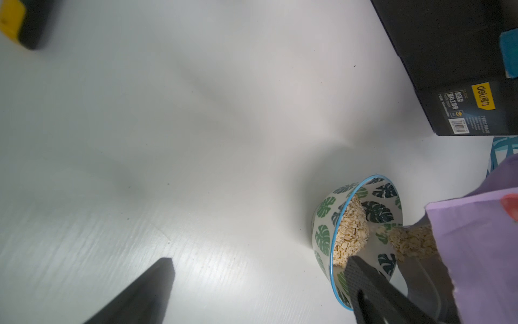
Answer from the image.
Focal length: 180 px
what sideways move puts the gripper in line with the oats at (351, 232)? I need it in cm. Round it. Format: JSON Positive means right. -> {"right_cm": 11}
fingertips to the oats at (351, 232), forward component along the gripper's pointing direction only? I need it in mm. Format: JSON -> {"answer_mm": 93}
